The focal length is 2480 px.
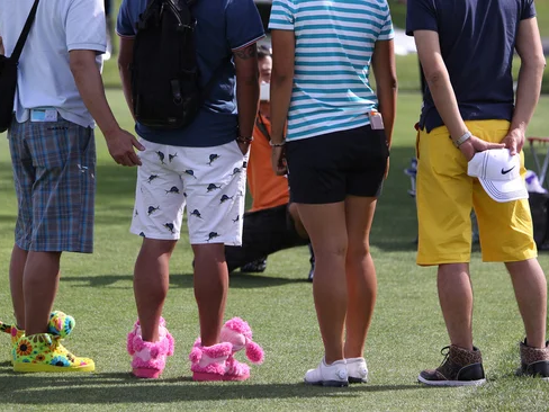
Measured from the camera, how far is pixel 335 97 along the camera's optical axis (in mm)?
10680

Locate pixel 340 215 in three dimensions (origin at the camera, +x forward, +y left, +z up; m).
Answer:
(10.84, -0.29, -0.04)

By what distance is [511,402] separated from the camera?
1026cm

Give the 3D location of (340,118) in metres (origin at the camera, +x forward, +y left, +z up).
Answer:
(10.66, -0.28, 0.37)

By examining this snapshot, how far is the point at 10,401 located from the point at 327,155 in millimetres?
1709

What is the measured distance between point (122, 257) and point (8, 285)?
9.18 ft

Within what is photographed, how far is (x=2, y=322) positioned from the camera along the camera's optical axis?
1364 centimetres

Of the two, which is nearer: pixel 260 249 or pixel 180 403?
pixel 180 403

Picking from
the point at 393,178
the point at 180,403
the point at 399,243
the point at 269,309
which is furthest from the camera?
the point at 393,178

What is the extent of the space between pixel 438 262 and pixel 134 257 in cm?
815

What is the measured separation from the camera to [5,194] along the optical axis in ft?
83.1

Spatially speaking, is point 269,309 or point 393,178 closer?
point 269,309

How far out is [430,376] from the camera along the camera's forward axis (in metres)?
11.1

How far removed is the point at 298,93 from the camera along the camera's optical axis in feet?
35.3

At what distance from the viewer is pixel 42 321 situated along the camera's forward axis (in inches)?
459

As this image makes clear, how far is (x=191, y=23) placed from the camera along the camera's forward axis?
35.5 feet

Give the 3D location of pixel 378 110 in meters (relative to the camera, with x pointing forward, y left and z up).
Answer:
(11.04, -0.46, 0.42)

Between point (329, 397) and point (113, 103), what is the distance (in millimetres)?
36094

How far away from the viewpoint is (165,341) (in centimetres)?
1162

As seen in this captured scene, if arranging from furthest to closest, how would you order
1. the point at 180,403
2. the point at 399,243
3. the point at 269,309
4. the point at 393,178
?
the point at 393,178 → the point at 399,243 → the point at 269,309 → the point at 180,403

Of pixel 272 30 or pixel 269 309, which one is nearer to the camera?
pixel 272 30

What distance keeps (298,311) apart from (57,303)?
146 cm

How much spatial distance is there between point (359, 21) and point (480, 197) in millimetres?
1048
